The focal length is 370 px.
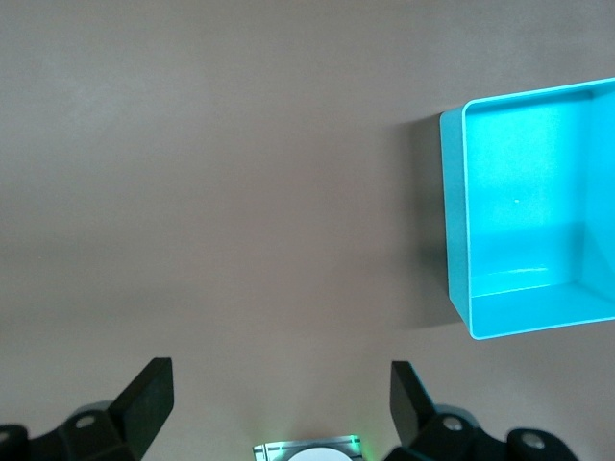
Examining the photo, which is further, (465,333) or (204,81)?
(465,333)

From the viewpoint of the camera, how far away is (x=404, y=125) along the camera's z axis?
21.21 inches

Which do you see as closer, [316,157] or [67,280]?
[316,157]

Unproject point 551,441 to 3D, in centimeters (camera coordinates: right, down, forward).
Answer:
(6.1, 5.3, 9.4)

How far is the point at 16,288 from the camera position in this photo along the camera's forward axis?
23.11 inches

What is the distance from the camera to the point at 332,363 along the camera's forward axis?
64.2cm

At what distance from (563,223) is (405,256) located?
256mm

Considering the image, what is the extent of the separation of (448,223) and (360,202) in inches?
5.39

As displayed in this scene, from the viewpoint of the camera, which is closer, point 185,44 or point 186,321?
point 185,44

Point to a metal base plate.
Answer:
(305, 449)

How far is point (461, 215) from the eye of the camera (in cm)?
50.0

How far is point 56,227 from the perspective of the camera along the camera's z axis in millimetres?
562

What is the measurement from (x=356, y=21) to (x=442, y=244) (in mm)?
350

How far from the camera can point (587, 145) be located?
1.816ft

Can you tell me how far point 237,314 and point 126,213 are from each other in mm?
234

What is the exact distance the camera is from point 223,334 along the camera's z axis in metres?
0.620

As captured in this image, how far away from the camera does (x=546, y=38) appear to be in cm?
51.3

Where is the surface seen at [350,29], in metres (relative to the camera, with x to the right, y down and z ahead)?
(0.055, -0.276, 0.501)
